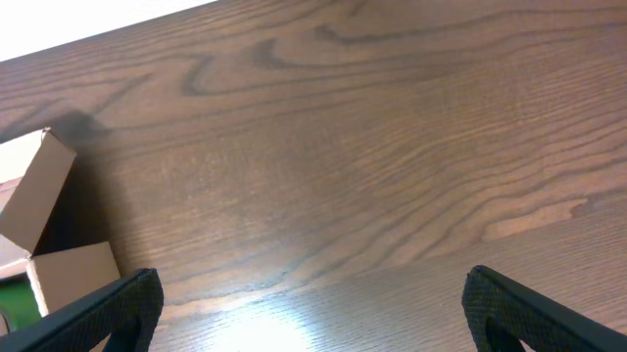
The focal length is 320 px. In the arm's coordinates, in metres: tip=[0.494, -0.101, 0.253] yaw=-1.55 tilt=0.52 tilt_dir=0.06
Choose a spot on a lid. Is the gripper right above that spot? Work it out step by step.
Lid: at (35, 156)
Where the gripper would land: (317, 228)
Error right in the picture: about -0.272 m
Error up in the picture: about 0.071 m
Picture right, in the arm's axes = (cos(yaw), sin(yaw)) = (cos(-1.55), sin(-1.55)) = (0.021, -1.000)
Picture up, in the arm's axes = (-sin(yaw), cos(yaw)) = (1.000, 0.021)
Move = error right * picture right + error up * picture up = -0.272 * (0.021, -1.000) + 0.071 * (1.000, 0.021) = (0.065, 0.273) m
Target = tip + move = (0.494, -0.101) + (0.065, 0.273) = (0.559, 0.172) m
Length of the move = sqrt(0.065^2 + 0.273^2) = 0.281 m
Lined up (within 0.02 m)? 0.281 >= 0.02, so no
